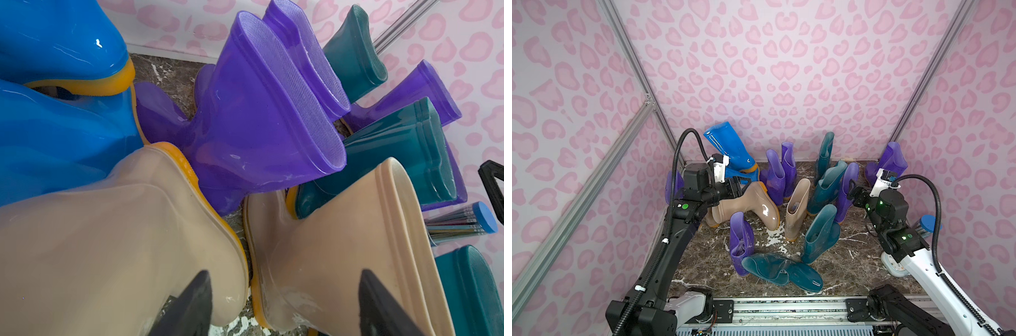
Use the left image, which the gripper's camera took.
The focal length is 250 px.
Does the standing beige boot at (341, 247) lie closer than 13 cm to the tips of the claw? Return a boolean. -> false
